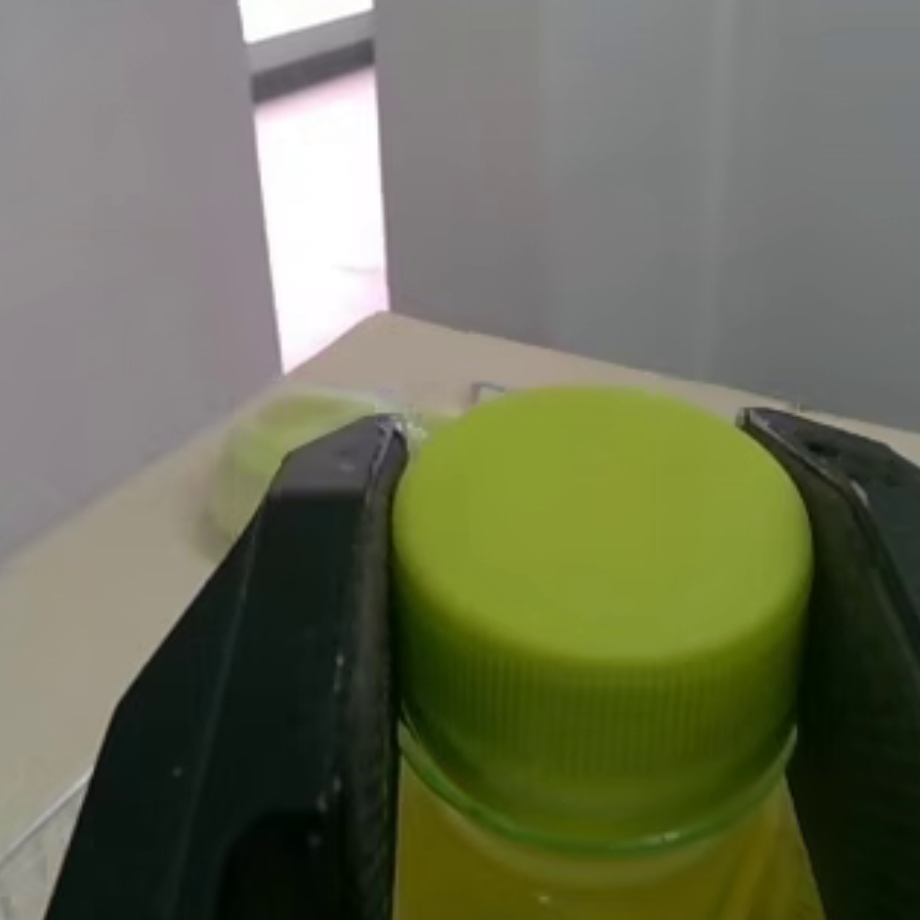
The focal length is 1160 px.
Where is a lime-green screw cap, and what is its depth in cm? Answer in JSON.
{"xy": [602, 546], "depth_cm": 7.9}
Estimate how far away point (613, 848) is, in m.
0.079
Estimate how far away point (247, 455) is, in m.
0.753
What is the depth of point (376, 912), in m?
0.064
